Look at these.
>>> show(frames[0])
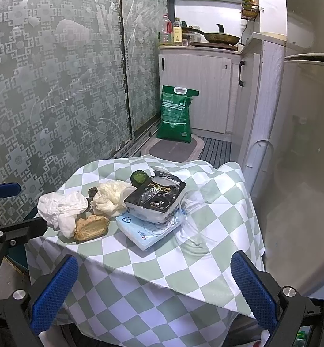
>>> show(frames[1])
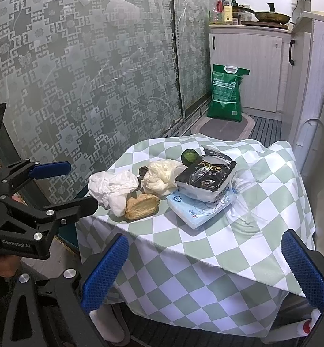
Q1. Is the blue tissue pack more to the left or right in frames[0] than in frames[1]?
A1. left

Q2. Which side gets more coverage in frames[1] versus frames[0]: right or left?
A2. left

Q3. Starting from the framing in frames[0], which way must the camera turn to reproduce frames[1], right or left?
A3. left

